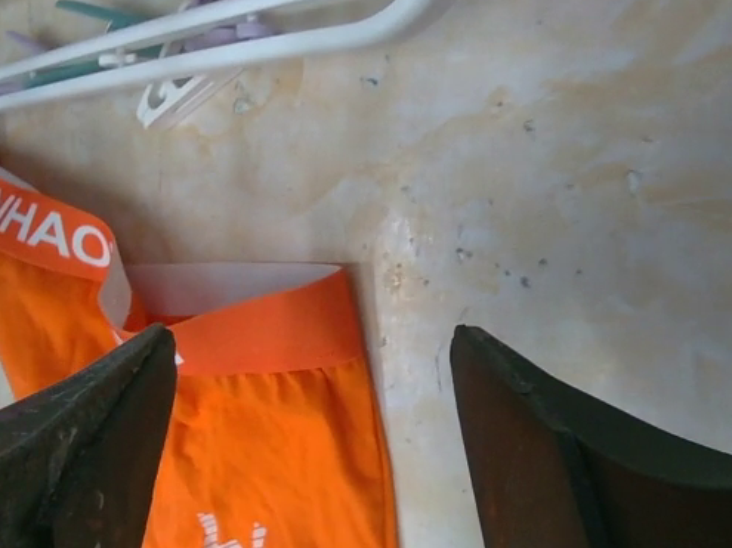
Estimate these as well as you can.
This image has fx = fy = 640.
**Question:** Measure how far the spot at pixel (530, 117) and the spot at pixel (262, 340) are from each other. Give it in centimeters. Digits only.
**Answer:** 10.8

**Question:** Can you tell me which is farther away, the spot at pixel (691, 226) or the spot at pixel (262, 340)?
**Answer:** spot at pixel (262, 340)

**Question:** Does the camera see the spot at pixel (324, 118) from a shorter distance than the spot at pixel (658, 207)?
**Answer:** no

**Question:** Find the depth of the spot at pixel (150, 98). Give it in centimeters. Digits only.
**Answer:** 24.1

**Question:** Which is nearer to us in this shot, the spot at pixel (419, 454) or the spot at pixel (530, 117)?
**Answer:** spot at pixel (530, 117)

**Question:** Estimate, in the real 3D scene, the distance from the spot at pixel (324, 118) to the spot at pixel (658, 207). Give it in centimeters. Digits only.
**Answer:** 10.7

